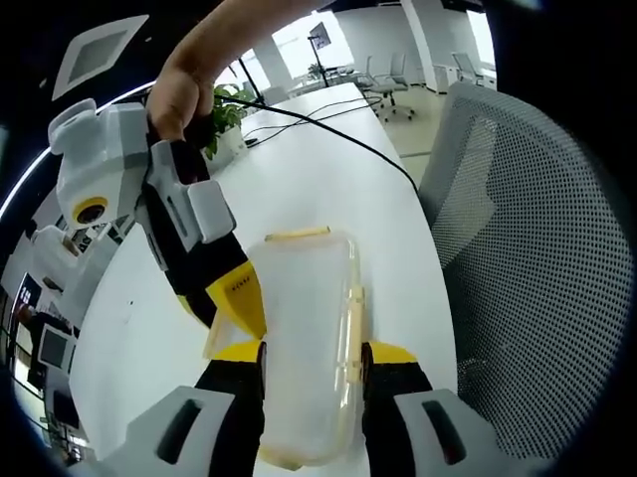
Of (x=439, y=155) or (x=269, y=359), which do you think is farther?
(x=439, y=155)

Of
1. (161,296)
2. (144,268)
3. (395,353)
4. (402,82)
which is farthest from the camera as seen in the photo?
(402,82)

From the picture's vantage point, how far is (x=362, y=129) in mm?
487

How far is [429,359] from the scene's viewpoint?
0.14 metres

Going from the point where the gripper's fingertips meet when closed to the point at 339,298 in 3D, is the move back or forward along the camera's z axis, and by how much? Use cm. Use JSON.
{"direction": "forward", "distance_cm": 8.7}

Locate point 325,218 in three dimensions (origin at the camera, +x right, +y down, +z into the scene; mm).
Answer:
(15, -39, 299)

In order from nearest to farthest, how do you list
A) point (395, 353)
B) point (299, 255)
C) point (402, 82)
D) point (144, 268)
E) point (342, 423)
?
point (395, 353) → point (342, 423) → point (299, 255) → point (144, 268) → point (402, 82)

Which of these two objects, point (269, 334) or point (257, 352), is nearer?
point (257, 352)

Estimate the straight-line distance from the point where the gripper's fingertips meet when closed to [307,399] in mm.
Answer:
92

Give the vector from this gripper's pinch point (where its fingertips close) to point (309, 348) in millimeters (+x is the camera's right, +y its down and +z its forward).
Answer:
(-4, 48, 62)

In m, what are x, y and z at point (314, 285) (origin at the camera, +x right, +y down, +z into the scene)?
(-0.002, 0.044, 0.232)

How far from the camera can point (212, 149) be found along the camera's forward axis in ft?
1.95

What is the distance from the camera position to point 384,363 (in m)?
0.08

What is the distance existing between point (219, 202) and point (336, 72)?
11.128 ft

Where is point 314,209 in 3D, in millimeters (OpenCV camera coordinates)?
(-2, -56, 322)

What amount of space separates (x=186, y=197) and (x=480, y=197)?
246 millimetres

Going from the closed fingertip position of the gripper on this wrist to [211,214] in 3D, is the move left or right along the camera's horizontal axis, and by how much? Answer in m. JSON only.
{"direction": "left", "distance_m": 0.049}

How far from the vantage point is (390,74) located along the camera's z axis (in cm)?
205.7

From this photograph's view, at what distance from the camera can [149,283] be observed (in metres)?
0.36

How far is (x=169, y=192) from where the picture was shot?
0.09 m

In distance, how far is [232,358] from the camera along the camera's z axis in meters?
0.08

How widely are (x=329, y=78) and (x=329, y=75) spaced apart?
0.531 feet

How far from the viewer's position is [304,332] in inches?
7.85

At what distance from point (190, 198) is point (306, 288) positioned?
0.554 ft

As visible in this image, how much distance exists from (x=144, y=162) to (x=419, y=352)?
9.49 inches

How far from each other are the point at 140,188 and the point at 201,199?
6.1cm

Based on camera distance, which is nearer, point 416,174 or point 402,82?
point 416,174
